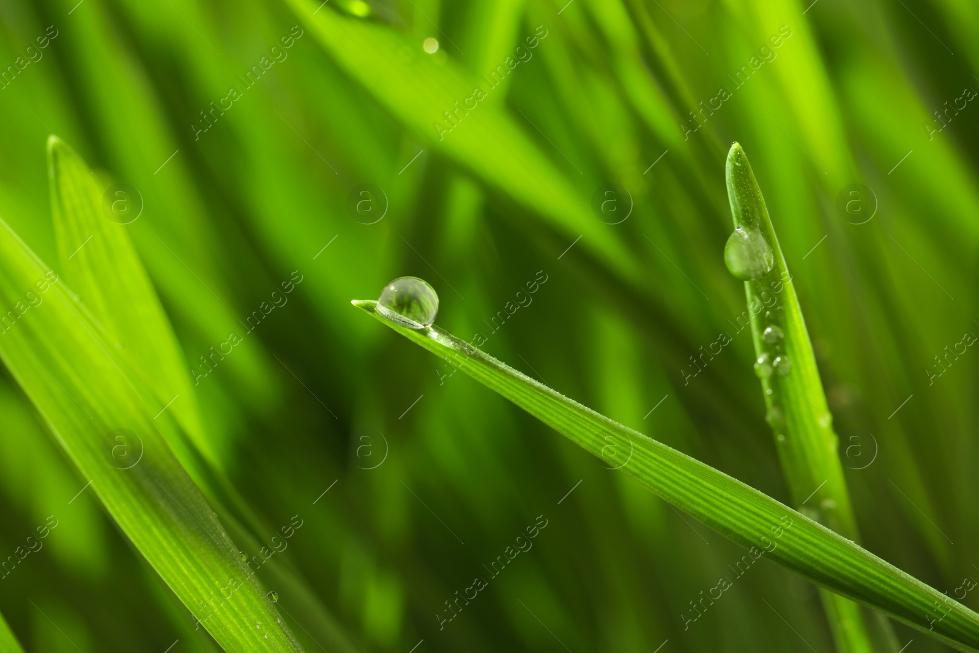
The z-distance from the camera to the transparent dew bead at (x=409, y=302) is 3 centimeters.
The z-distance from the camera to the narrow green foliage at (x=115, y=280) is 3 centimeters.
